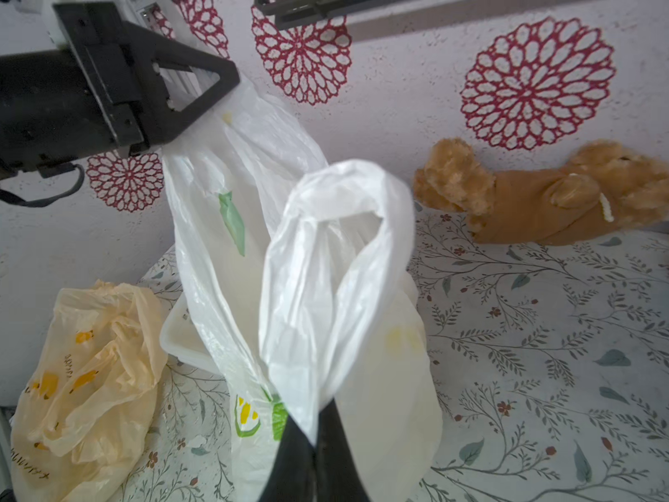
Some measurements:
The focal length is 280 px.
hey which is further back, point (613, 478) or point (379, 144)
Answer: Point (379, 144).
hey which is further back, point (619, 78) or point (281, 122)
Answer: Point (619, 78).
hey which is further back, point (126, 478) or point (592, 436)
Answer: Point (126, 478).
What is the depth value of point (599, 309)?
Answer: 38.0 cm.
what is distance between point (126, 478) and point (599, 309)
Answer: 66.5 cm.
